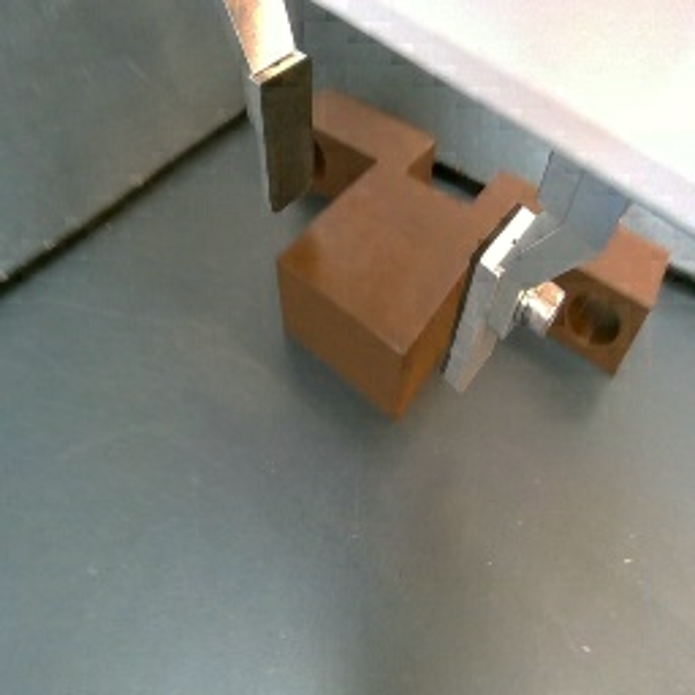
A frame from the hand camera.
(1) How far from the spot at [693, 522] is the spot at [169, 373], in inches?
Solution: 7.7 in
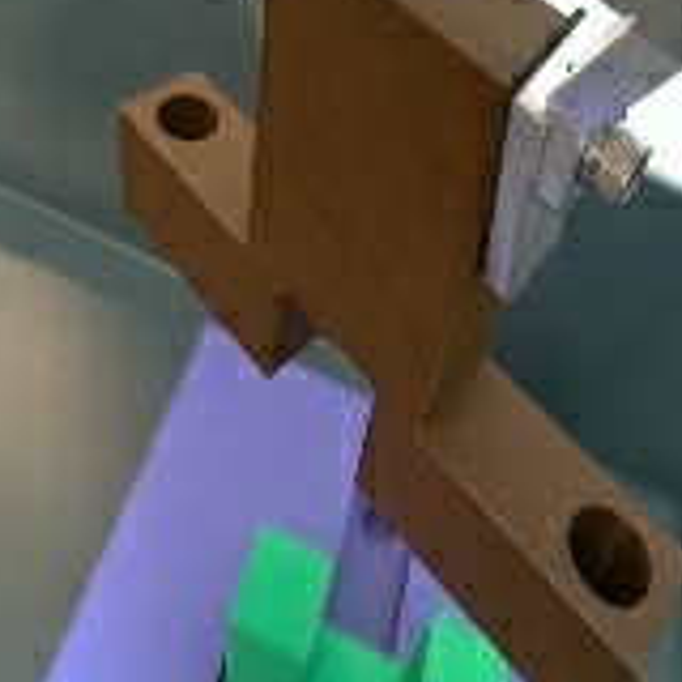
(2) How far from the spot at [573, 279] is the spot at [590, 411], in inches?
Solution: 2.9 in
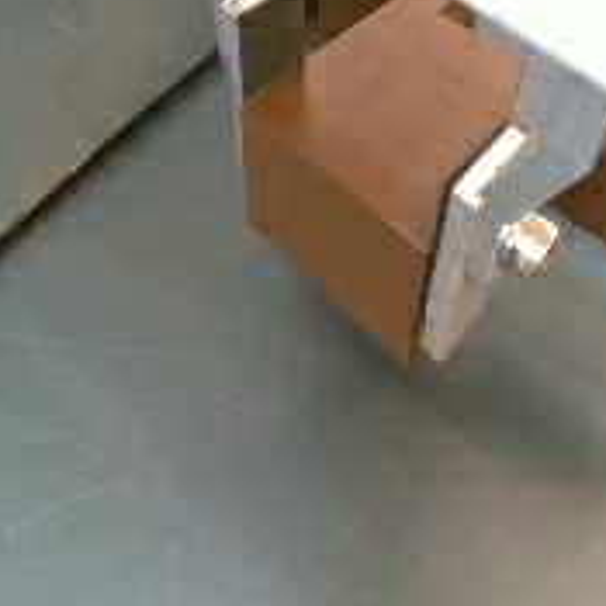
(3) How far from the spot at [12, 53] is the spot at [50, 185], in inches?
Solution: 1.7 in
